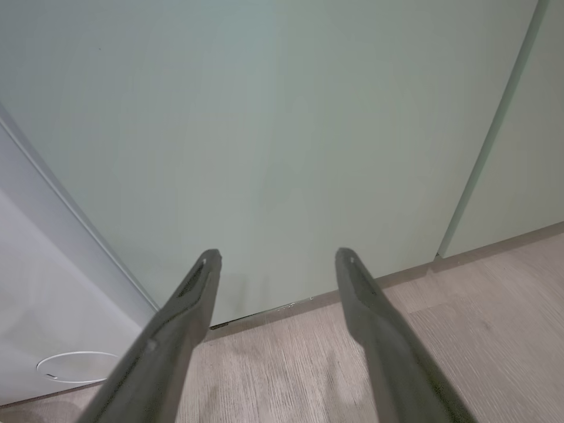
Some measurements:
Q1. Pick the nearer of the surface at [241, 355] and the surface at [56, 237].
A) the surface at [241, 355] B) the surface at [56, 237]
A1. B) the surface at [56, 237]

Q2. Quick one: the surface at [519, 45] nearer the lens than the surface at [109, 160]?
A) No B) Yes
A2. A) No

Q3. Where along the depth axis is the surface at [412, 177], counting from the camera?
A) 73.4cm B) 34.2cm
A3. B) 34.2cm

Q4. From the camera, how far is the surface at [170, 285]?
A) 22.3cm B) 34.8cm C) 54.4cm D) 85.1cm
A4. B) 34.8cm

Q5. Depth of the surface at [15, 69] from the viewer?
A) 11.7cm B) 7.6cm C) 4.9cm D) 18.1cm
A5. D) 18.1cm

Q6. The surface at [15, 69] to the surface at [241, 355], how far?
A) 47.2cm B) 29.3cm
A6. A) 47.2cm

